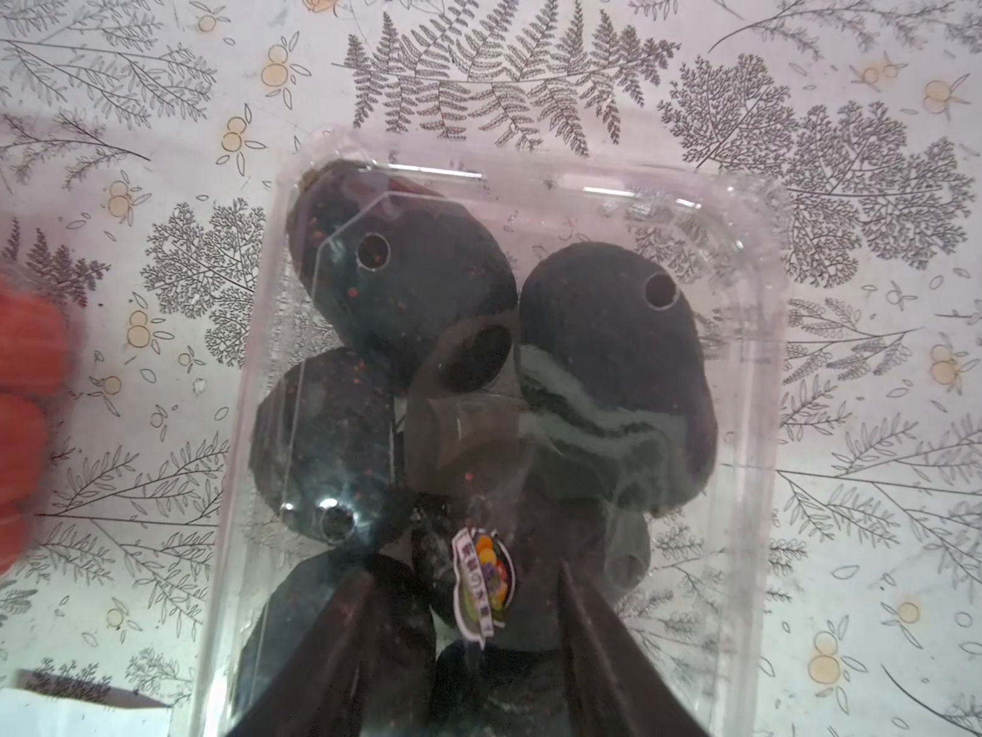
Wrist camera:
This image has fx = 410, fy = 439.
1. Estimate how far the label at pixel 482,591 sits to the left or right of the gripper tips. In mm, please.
4 mm to the right
